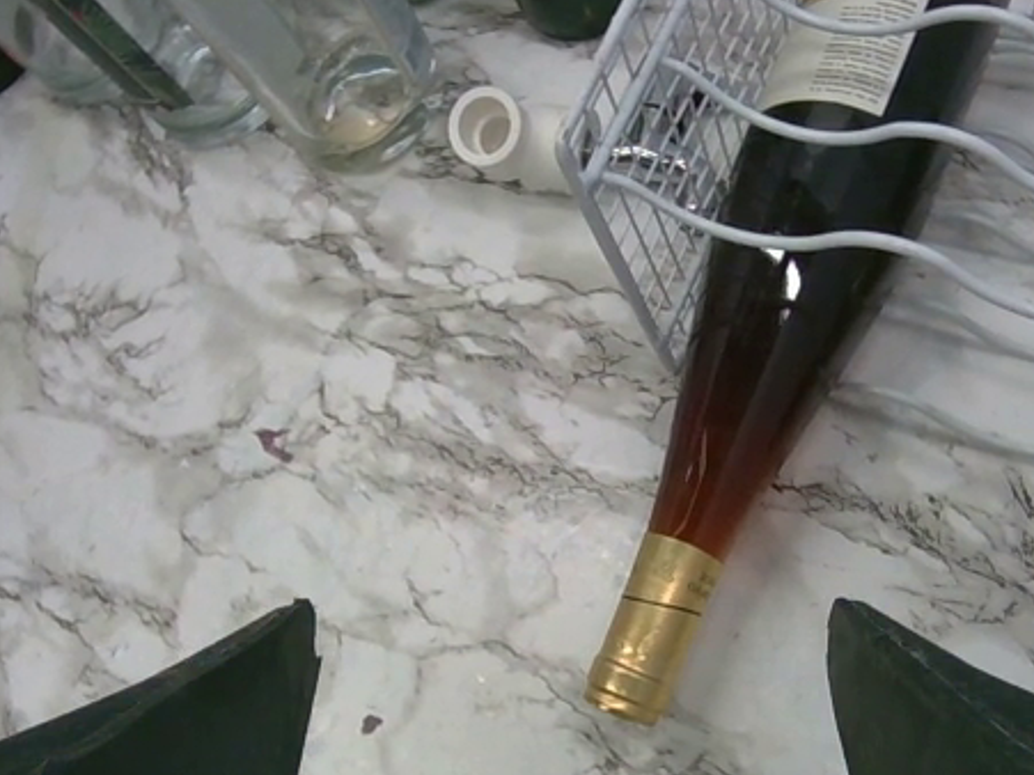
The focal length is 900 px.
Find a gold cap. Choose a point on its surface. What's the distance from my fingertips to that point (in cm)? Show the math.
Where the fingertips would meet: at (567, 626), depth ≈ 14.9 cm
Gold cap: at (666, 599), depth ≈ 30.5 cm
Ahead = object depth - fingertip depth = 30.5 - 14.9 = 15.6 cm
Right of the fingertips ≈ 2.7 cm
Down from the fingertips ≈ 1.1 cm
Distance = √(ahead² + right² + down²) = √(15.6² + 2.7² + 1.1²) = 15.9 cm
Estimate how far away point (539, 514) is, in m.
0.380
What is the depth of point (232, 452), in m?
0.435
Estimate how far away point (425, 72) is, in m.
0.446
